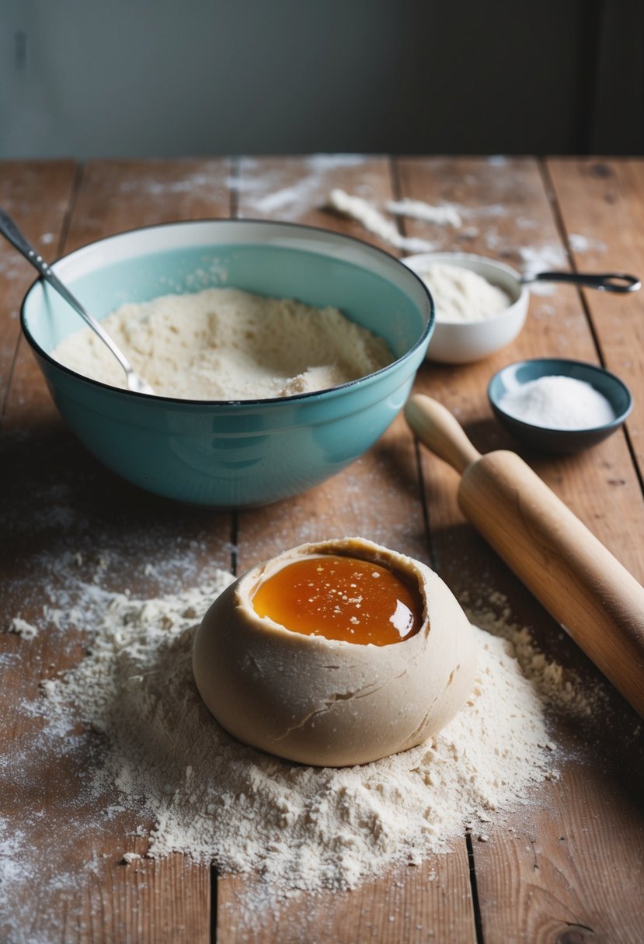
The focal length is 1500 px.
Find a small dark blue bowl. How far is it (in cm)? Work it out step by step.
Pixel: (559, 435)
Endpoints: (487, 396), (631, 409)
Apparent size = sqrt((631 - 487)**2 + (409 - 396)**2) = 145 px
Physical size ~ 9.8 cm
Distance = focal length * physical size / apparent size = 1500 * 9.8 / 145 = 101.4 cm
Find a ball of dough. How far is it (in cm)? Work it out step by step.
Pixel: (334, 674)
Endpoints: (196, 674), (473, 668)
Apparent size = sqrt((473 - 196)**2 + (674 - 668)**2) = 277 px
Physical size ~ 14.1 cm
Distance = focal length * physical size / apparent size = 1500 * 14.1 / 277 = 76.4 cm
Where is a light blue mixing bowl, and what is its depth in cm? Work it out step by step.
Pixel: (245, 427)
Endpoints: (42, 367), (427, 345)
Apparent size = sqrt((427 - 42)**2 + (367 - 345)**2) = 386 px
Physical size ~ 23.7 cm
Distance = focal length * physical size / apparent size = 1500 * 23.7 / 386 = 92.1 cm
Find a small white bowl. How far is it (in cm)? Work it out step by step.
Pixel: (483, 328)
Endpoints: (469, 253), (478, 359)
Apparent size = sqrt((478 - 469)**2 + (359 - 253)**2) = 106 px
Physical size ~ 7.7 cm
Distance = focal length * physical size / apparent size = 1500 * 7.7 / 106 = 109.0 cm
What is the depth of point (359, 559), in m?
0.83
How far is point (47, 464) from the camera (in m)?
1.00
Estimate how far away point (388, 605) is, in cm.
79.0
